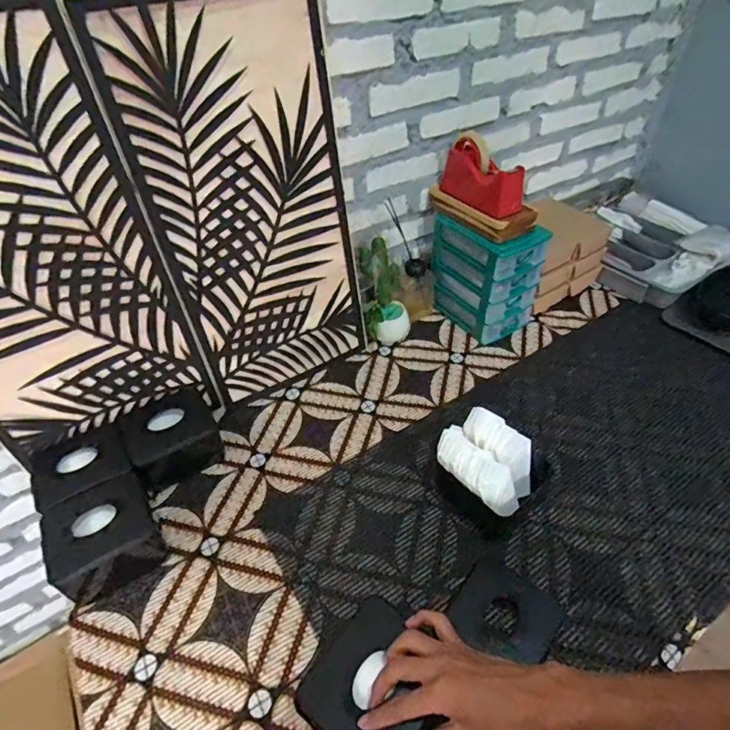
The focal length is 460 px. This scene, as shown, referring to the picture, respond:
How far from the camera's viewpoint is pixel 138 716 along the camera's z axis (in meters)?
0.517

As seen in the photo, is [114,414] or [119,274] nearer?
[119,274]

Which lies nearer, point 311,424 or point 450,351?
point 311,424

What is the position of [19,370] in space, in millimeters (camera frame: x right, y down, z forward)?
(-472, 8, 631)

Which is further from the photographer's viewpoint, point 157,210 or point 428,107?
point 428,107

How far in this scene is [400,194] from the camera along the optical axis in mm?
880

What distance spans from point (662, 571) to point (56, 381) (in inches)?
33.99

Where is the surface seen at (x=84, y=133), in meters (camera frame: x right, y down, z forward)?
(-0.331, -0.273, 0.544)

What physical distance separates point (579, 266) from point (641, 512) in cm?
56.1

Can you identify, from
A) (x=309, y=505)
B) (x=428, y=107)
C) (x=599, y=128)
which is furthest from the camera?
(x=599, y=128)

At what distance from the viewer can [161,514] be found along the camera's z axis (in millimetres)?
692

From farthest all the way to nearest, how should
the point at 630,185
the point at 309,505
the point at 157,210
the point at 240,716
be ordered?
the point at 630,185
the point at 309,505
the point at 157,210
the point at 240,716

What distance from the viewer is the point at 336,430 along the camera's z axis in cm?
79.5

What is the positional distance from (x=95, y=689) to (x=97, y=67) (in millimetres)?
711

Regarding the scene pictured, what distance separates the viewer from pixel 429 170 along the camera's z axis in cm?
89.1

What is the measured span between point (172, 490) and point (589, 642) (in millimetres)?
604

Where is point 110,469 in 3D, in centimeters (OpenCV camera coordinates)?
(-37.5, 15.3, 67.7)

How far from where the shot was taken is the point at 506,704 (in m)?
0.385

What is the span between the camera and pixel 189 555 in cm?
64.3

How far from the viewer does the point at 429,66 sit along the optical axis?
76.6 cm

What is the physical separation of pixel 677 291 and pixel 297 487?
2.897 feet

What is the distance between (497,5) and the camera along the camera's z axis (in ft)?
2.496

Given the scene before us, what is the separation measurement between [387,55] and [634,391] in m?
0.704
